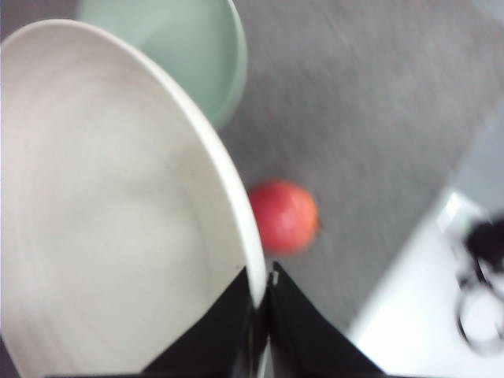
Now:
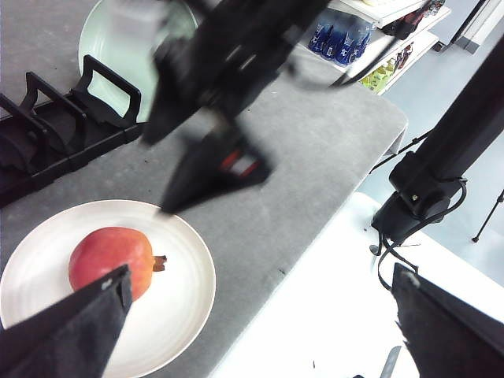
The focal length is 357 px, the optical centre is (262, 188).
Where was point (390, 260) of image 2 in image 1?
[483, 299]
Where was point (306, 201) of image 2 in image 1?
[381, 221]
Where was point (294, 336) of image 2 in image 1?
out of view
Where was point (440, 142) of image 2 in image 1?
out of view
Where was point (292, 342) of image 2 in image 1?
out of view
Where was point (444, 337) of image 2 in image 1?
on the gripper
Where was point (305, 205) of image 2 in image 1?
[380, 227]
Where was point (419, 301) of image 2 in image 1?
on the gripper
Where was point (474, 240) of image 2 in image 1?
out of view
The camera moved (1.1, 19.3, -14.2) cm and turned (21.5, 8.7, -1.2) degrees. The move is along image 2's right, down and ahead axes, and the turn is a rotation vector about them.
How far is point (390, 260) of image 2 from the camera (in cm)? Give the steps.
Match in image 1: (483, 299)
Lens distortion: small
Corrected for the turn = (483, 299) rotated by (-21.5, -8.7, 1.2) degrees = (447, 461)
Disparity in y = 461 − 260 = 201 px
Pixels from centre = 461 − 188 = 273 px
Depth = (focal length × move down − pixels from centre × move ahead) ÷ disparity = (357 × 19.3 − 273 × (-14.2)) ÷ 201 = (6890.1 − (-3876.6)) ÷ 201 = 10766.7 ÷ 201 = 53.6 cm
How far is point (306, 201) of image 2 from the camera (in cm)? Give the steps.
Match in image 1: (381, 221)
Lens distortion: small
Corrected for the turn = (381, 221) rotated by (-21.5, -8.7, 1.2) degrees = (330, 366)
Disparity in y = 366 − 201 = 165 px
Pixels from centre = 366 − 188 = 178 px
Depth = (focal length × move down − pixels from centre × move ahead) ÷ disparity = (357 × 19.3 − 178 × (-14.2)) ÷ 165 = (6890.1 − (-2527.6)) ÷ 165 = 9417.7 ÷ 165 = 57.1 cm
